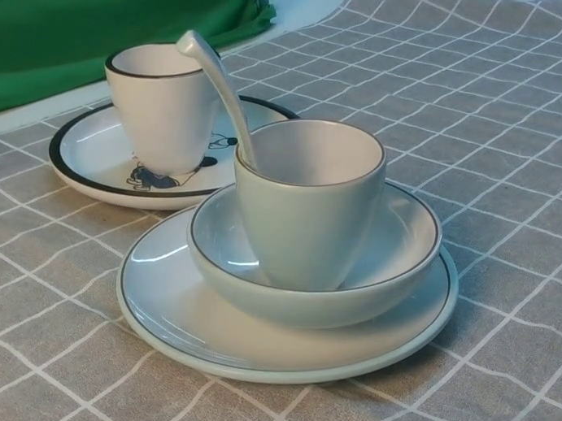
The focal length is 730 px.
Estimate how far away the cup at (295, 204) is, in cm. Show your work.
True span ≈ 6.7 cm
Opposite edges: (240, 204), (379, 204)
Span in the image = 379 − 240 = 139 px
Distance = focal length × true span ÷ span in the image = 730 × 6.7 ÷ 139 = 35.2 cm
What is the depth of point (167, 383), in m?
0.351
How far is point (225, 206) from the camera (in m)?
0.404
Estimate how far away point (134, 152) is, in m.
0.526
